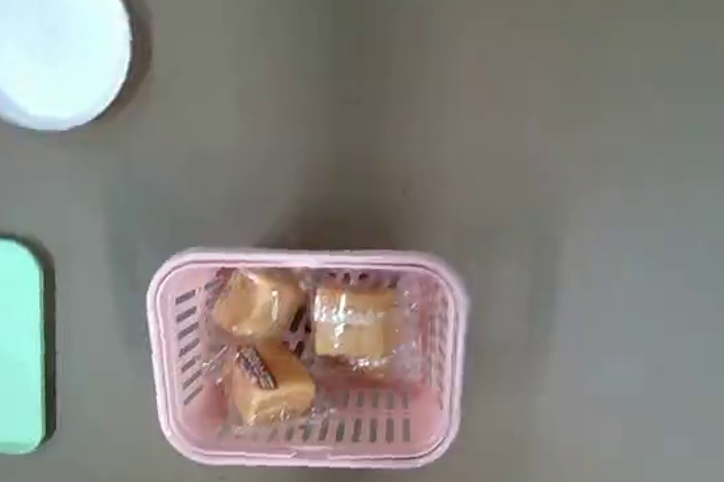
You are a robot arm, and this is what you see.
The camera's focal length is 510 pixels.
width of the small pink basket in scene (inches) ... 10.8
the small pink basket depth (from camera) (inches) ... 20.9
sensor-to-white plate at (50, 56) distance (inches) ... 20.2
